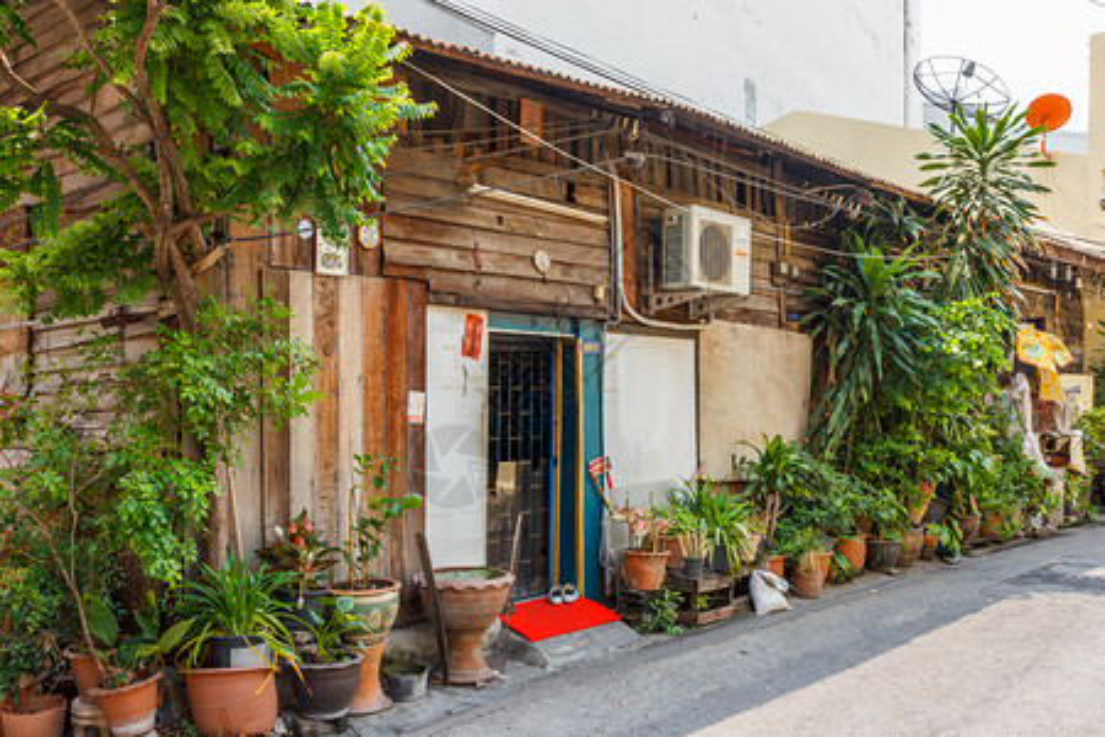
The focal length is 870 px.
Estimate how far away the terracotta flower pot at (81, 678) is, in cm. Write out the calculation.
Opposite edges: (70, 649), (88, 701)
Real size: about 31.2 cm
Apparent size = sqrt((88 - 70)^2 + (701 - 649)^2) = 55 px
Distance = focal length * real size / apparent size = 870 * 31.2 / 55 = 493.5 cm
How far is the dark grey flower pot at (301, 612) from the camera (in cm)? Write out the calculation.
Opposite edges: (273, 595), (329, 595)
Real size: about 35.5 cm
Apparent size = 329 - 273 = 56 px
Distance = focal length * real size / apparent size = 870 * 35.5 / 56 = 551.5 cm
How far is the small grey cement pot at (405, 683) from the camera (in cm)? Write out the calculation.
Opposite edges: (383, 683), (428, 683)
Real size: about 30.4 cm
Apparent size = 428 - 383 = 45 px
Distance = focal length * real size / apparent size = 870 * 30.4 / 45 = 587.7 cm
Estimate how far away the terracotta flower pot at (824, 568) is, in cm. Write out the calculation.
Opposite edges: (822, 552), (822, 585)
Real size: about 33.9 cm
Apparent size = 585 - 552 = 33 px
Distance = focal length * real size / apparent size = 870 * 33.9 / 33 = 893.7 cm
